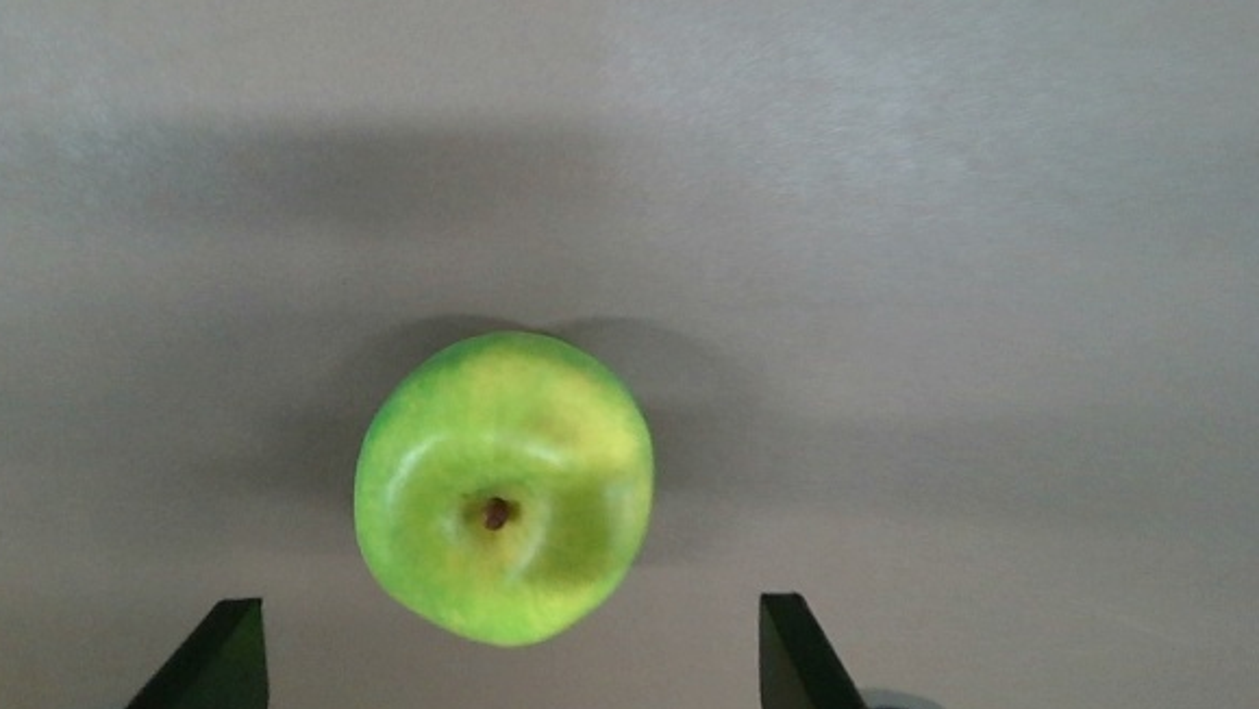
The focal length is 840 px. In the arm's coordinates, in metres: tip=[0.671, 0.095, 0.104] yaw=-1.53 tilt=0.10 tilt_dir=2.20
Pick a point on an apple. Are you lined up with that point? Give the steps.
Apple: pixel (507, 459)
Where the gripper would land: (535, 523)
Offset right in the picture: about -0.006 m
Offset up in the picture: about 0.016 m
Picture right, in the arm's axes = (cos(yaw), sin(yaw)) = (cos(-1.53), sin(-1.53)) = (0.041, -0.999)
Picture up, in the arm's axes = (-sin(yaw), cos(yaw)) = (0.999, 0.041)
Move = offset right * picture right + offset up * picture up = -0.006 * (0.041, -0.999) + 0.016 * (0.999, 0.041) = (0.016, 0.007) m
New position = tip + move = (0.671, 0.095) + (0.016, 0.007) = (0.687, 0.102) m
Length of the move = sqrt(0.016^2 + 0.007^2) = 0.017 m
Lined up (within 0.02 m)? 0.017 < 0.02, so yes
